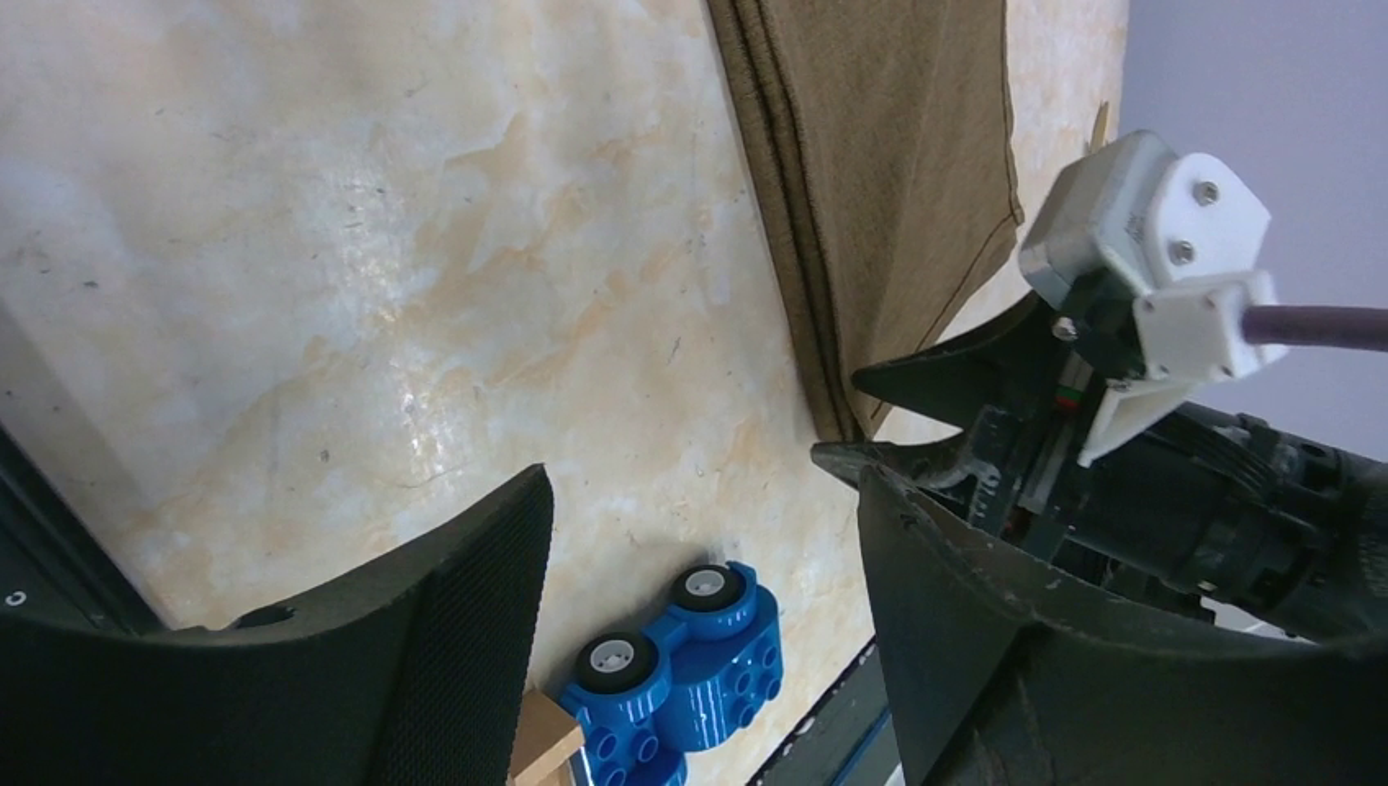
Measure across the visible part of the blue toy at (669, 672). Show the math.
Actual span ≈ 5.1 cm
Edge pixels: (639, 632), (721, 742)
Apparent span = sqrt((721 - 639)^2 + (742 - 632)^2) = 137 px
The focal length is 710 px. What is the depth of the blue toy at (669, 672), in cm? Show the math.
Distance from the camera = focal length * actual span / apparent span = 710 * 5.1 / 137 = 26.4 cm
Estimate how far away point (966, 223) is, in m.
0.42
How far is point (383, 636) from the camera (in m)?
0.07
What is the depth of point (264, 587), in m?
0.16
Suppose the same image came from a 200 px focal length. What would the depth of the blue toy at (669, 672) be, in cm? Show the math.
Distance from the camera = focal length * actual span / apparent span = 200 * 5.1 / 137 = 7.4 cm
